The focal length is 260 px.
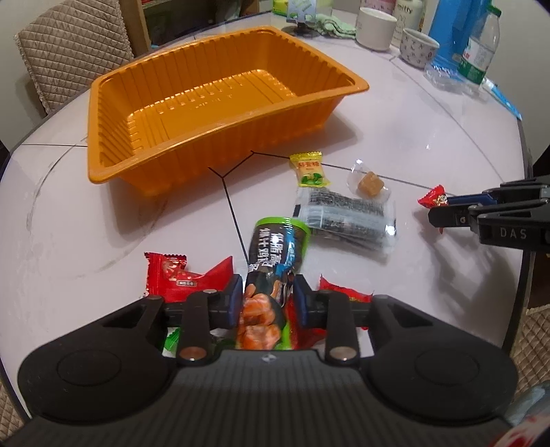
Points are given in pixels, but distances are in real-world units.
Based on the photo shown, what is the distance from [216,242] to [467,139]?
1.307 feet

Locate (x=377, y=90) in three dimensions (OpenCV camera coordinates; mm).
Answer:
(172, -200, 344)

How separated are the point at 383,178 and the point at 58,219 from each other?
367 millimetres

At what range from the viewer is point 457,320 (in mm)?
174

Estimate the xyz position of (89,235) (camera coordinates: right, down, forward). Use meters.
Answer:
(-0.181, 0.018, 0.212)

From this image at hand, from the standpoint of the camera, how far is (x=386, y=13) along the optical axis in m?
0.387

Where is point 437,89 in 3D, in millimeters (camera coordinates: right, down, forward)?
(329, -249, 374)

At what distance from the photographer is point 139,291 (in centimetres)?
18.7

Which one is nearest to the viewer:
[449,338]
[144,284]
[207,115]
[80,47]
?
[449,338]

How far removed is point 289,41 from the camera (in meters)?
0.289

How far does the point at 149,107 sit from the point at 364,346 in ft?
1.235

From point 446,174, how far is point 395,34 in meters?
0.440

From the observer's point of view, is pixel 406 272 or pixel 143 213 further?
pixel 143 213

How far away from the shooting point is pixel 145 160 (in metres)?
0.168

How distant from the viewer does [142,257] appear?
20.3cm

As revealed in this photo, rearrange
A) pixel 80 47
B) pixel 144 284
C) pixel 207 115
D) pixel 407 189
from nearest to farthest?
pixel 144 284, pixel 407 189, pixel 207 115, pixel 80 47

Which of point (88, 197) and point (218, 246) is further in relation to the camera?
point (88, 197)

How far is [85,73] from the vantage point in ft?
2.288

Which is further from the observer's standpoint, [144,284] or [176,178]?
[176,178]

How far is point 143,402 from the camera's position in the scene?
0.039 m

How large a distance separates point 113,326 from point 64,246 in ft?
0.681

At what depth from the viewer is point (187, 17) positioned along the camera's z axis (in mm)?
1034

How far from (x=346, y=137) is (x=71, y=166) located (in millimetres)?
352
